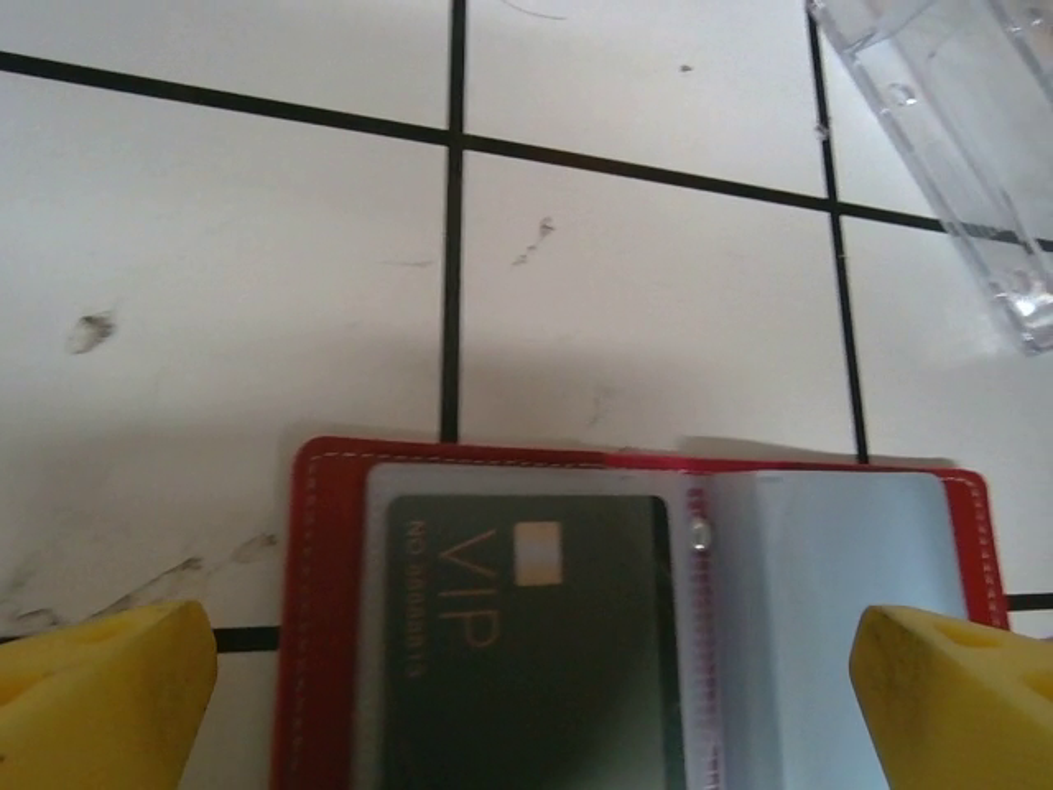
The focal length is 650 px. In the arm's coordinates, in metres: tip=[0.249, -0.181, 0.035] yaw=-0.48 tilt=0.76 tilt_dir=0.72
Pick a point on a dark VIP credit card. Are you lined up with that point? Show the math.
Dark VIP credit card: at (532, 632)
Where the gripper would land if it went straight down: (498, 623)
Gap right in the image ≈ 0.005 m
Gap up in the image ≈ -0.002 m
Image right, in the arm's axes = (cos(yaw), sin(yaw)) = (cos(-0.48), sin(-0.48)) = (0.887, -0.462)
Image up, in the arm's axes = (-sin(yaw), cos(yaw)) = (0.462, 0.887)
Move = gap right × image right + gap up × image up = 0.005 × (0.887, -0.462) + (-0.002) × (0.462, 0.887) = (0.004, -0.004) m
Target = tip + move = (0.249, -0.181) + (0.004, -0.004) = (0.253, -0.185) m
Length of the move = √(0.004² + (-0.004)²) = 0.006 m
Lined up (within 0.02 m)? 0.006 < 0.02, so yes
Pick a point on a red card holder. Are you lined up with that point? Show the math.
Red card holder: at (326, 535)
Where the gripper would land if it went straight down: (498, 623)
Gap right in the image ≈ -0.029 m
Gap up in the image ≈ 0.015 m
Image right, in the arm's axes = (cos(yaw), sin(yaw)) = (cos(-0.48), sin(-0.48)) = (0.887, -0.462)
Image up, in the arm's axes = (-sin(yaw), cos(yaw)) = (0.462, 0.887)
Move = gap right × image right + gap up × image up = -0.029 × (0.887, -0.462) + 0.015 × (0.462, 0.887) = (-0.019, 0.027) m
Target = tip + move = (0.249, -0.181) + (-0.019, 0.027) = (0.230, -0.154) m
Length of the move = √((-0.019)² + 0.027²) = 0.033 m
Lined up (within 0.02 m)? 0.033 ≥ 0.02, so no
